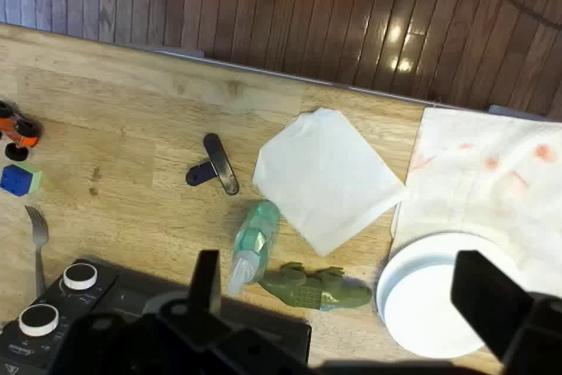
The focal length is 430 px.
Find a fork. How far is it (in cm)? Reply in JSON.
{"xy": [36, 217], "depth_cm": 66.2}
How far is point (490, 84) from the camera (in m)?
1.310
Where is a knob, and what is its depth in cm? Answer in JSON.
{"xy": [39, 318], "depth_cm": 51.1}
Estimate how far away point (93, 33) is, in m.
1.503
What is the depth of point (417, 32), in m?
1.301
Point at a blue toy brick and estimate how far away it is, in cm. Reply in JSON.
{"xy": [15, 176], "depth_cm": 59.4}
